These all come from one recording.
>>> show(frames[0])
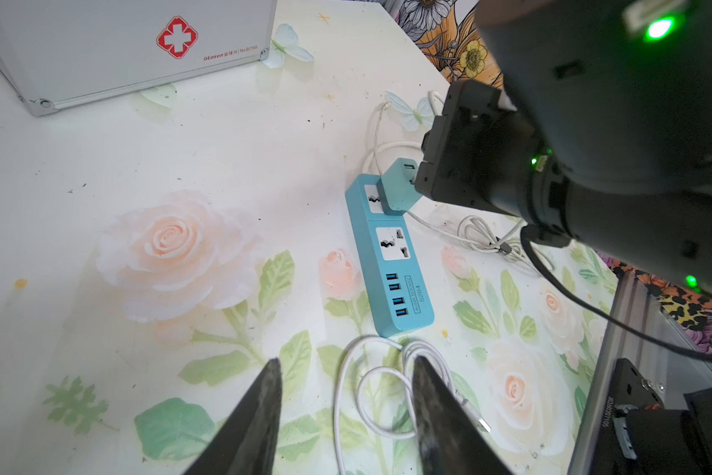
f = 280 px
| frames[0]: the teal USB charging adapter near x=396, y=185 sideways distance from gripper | Right by 1.8 in |
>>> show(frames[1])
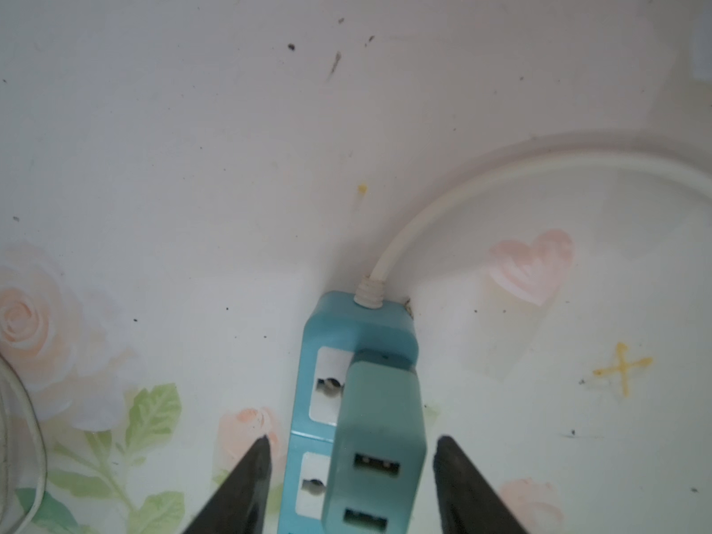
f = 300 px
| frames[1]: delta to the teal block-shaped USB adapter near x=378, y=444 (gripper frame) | Right by 0.2 in, up by 0.5 in, back by 0.3 in |
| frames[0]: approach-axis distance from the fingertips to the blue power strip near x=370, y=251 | 7.0 in |
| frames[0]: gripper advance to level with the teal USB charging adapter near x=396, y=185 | 8.2 in |
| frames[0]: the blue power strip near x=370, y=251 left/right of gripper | Right |
